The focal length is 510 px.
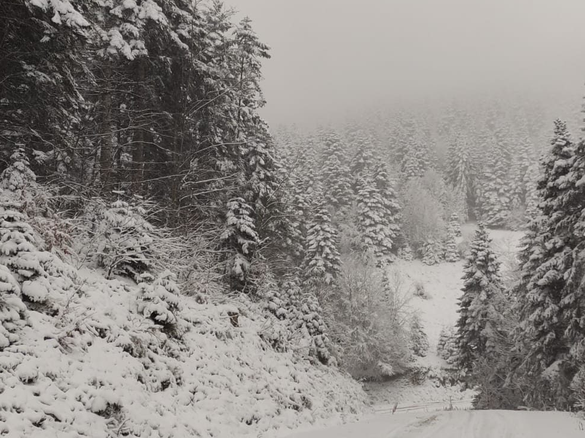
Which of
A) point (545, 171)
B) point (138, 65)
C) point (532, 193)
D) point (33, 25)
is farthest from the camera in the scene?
point (532, 193)

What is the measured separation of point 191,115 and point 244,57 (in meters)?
5.78

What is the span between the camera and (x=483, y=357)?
35.0m

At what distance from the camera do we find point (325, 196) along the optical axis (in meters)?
64.9

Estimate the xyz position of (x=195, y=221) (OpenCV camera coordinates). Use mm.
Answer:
(-3895, 109, 22875)

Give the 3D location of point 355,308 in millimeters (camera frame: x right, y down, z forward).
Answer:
(5590, 7624, 42820)

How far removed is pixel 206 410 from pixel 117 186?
35.9 feet

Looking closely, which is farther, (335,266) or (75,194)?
(335,266)

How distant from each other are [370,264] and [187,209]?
106 feet

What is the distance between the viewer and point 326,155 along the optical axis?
7644cm

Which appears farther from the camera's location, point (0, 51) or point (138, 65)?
point (138, 65)

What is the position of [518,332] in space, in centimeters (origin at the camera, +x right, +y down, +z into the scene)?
(1355, 684, 2842)

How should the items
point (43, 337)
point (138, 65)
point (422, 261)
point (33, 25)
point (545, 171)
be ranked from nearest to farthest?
point (43, 337)
point (33, 25)
point (138, 65)
point (545, 171)
point (422, 261)

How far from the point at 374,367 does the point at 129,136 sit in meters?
29.8

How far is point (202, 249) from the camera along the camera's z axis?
19.4 meters

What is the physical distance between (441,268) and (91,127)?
5574cm

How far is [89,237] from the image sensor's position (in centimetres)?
1536

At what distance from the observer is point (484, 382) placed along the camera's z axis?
3343 cm

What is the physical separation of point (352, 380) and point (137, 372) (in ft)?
57.2

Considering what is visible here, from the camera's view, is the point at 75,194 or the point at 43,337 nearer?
the point at 43,337

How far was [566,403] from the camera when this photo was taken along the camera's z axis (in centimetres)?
2262

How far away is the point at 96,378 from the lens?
1057 cm

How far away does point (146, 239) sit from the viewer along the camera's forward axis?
15337mm
